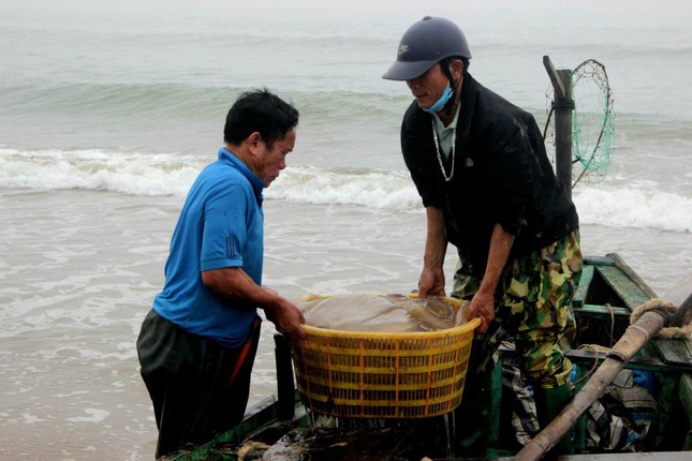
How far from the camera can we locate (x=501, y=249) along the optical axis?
3393mm

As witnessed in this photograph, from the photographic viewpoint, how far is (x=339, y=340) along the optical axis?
312cm

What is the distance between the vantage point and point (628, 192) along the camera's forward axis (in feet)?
41.4

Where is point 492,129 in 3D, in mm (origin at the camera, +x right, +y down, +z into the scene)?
(564, -389, 3258)

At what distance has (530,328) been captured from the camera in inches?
143

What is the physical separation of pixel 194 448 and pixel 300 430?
462 millimetres

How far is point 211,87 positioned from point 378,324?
2176 centimetres

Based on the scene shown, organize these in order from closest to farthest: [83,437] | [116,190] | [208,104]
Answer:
[83,437] → [116,190] → [208,104]

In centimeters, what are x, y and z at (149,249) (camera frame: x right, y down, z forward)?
(-217, 21, 938)

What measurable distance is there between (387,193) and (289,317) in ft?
32.3

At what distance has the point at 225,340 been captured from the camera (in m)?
3.40

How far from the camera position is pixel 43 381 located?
6.04 meters

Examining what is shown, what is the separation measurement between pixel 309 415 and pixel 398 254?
222 inches

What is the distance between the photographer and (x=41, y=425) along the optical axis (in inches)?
213

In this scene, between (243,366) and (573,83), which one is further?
(573,83)

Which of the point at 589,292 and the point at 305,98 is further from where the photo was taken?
the point at 305,98

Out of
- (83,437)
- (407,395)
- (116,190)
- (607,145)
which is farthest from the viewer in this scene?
(116,190)

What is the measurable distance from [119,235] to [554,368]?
7.35 metres

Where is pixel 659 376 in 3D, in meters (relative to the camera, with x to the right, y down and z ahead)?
(1.72, 0.81, 4.67)

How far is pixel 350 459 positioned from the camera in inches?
129

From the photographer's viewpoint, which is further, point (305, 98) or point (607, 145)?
point (305, 98)

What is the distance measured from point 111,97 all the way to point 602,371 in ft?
71.1

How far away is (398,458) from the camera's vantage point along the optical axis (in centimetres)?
336
